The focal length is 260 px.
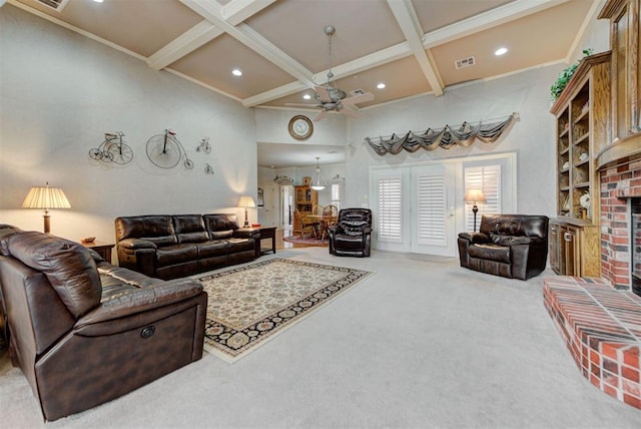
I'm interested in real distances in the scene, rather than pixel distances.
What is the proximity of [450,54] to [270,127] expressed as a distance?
3.96 metres

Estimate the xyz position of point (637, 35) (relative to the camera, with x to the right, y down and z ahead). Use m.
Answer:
(2.41, -1.36, 2.00)

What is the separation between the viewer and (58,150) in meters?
3.53

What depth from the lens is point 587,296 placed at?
7.52 feet

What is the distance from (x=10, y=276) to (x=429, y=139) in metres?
5.86

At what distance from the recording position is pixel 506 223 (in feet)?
14.4

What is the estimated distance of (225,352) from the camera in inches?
78.8

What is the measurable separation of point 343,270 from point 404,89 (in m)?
3.88

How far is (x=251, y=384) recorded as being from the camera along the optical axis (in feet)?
5.41

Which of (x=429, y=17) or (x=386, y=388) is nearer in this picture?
(x=386, y=388)

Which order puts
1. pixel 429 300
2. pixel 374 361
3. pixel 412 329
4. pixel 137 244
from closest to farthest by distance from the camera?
pixel 374 361 < pixel 412 329 < pixel 429 300 < pixel 137 244

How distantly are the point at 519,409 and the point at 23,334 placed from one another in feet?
9.03

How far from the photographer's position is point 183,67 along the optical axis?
463 centimetres

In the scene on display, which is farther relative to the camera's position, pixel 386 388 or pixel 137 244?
pixel 137 244

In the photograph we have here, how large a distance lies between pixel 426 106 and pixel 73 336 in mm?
6258

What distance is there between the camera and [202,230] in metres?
4.96

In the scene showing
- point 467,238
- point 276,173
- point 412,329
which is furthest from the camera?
point 276,173

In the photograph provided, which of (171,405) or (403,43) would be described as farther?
(403,43)

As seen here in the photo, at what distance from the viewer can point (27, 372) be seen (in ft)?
5.11

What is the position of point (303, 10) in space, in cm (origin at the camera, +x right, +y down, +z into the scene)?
(-20, -247, 320)

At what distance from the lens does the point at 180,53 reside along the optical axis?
13.3ft

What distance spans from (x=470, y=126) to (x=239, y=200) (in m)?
4.91

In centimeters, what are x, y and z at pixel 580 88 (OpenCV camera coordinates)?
(296, -143, 300)
